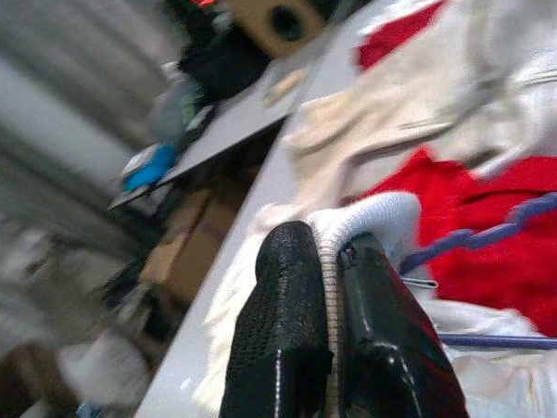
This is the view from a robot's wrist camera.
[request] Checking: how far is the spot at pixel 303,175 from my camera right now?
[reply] Depth: 59.2cm.
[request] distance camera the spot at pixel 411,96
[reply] Roughly 47.0cm.
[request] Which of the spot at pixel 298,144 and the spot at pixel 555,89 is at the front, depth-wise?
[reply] Closer: the spot at pixel 555,89
